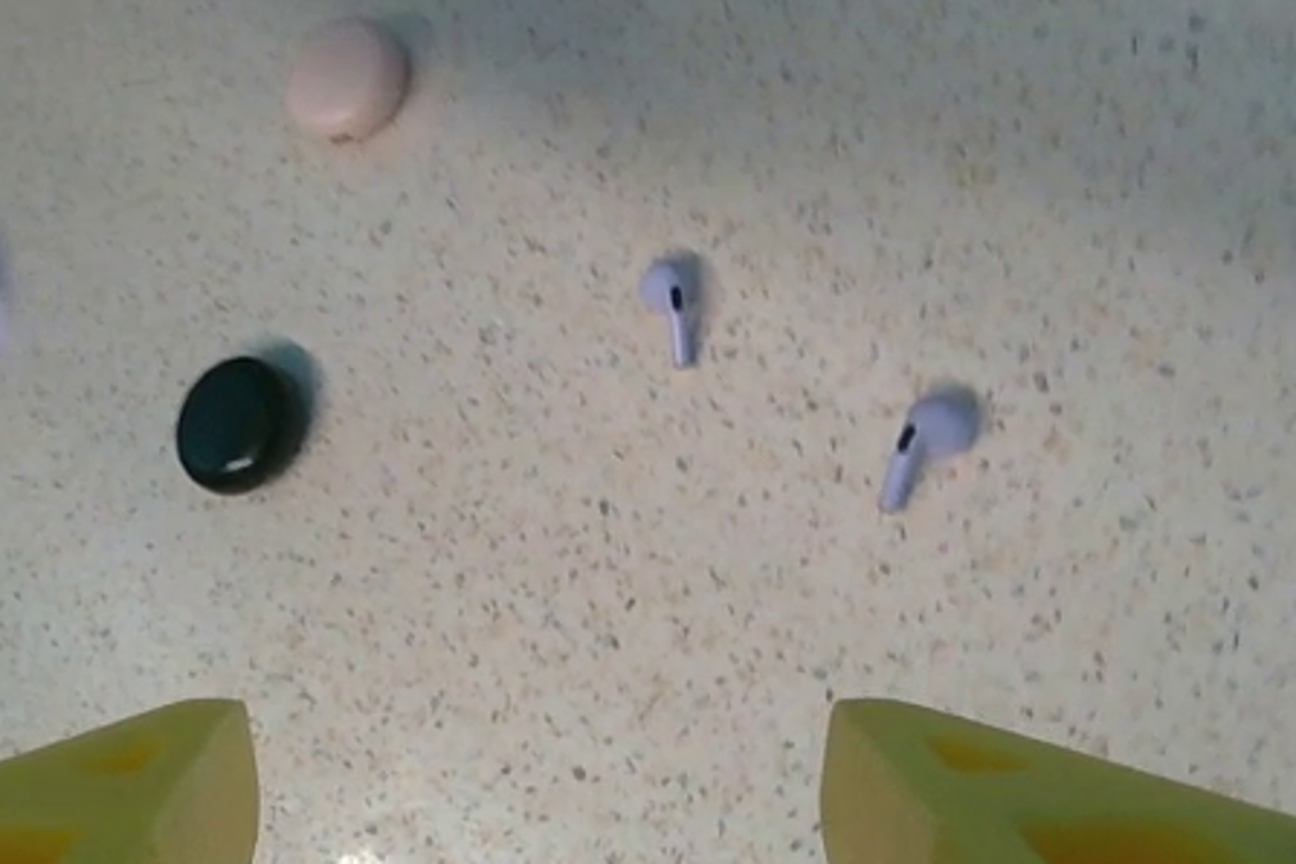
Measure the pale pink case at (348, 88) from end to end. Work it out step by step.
Real size ~ 4.8 cm
Endpoints: (339, 144), (360, 18)
Size in the image = sqrt((360 - 339)**2 + (144 - 18)**2) = 128 px
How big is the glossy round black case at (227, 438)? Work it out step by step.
Real size ~ 4.8 cm
Endpoints: (191, 475), (289, 377)
Size in the image = sqrt((289 - 191)**2 + (475 - 377)**2) = 139 px
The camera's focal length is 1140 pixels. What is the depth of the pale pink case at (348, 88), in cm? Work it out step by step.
Depth = focal length * real size / size in the image = 1140 * 4.8 / 128 = 42.8 cm
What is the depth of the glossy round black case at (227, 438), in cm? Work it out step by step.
Depth = focal length * real size / size in the image = 1140 * 4.8 / 139 = 39.4 cm
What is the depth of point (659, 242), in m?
0.354
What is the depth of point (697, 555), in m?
0.318
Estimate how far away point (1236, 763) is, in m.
0.246
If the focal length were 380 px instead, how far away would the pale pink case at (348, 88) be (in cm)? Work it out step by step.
Depth = focal length * real size / size in the image = 380 * 4.8 / 128 = 14.2 cm
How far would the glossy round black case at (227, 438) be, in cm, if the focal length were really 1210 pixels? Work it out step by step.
Depth = focal length * real size / size in the image = 1210 * 4.8 / 139 = 41.8 cm
